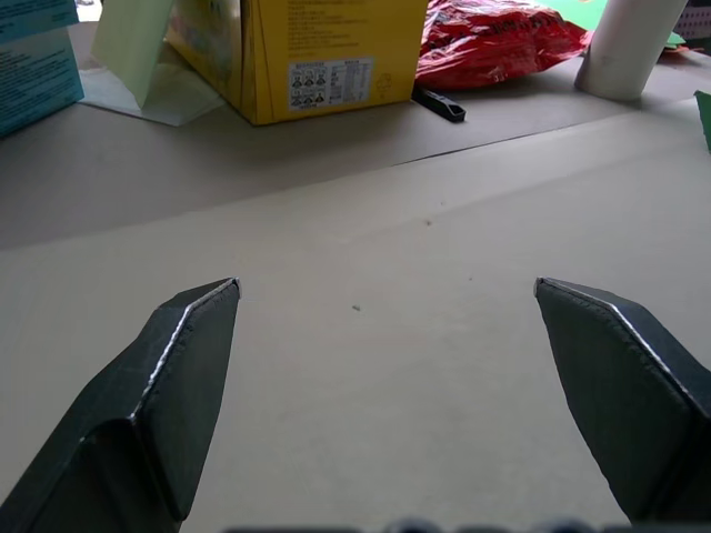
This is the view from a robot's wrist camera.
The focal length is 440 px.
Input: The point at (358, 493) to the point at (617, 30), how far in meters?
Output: ~0.468m
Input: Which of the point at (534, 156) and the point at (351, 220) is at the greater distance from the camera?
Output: My answer is the point at (534, 156).
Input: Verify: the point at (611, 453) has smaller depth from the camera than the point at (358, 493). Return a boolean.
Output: True
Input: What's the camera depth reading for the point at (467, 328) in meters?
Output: 0.198m, roughly.
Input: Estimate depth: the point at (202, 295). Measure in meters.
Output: Depth: 0.085m.
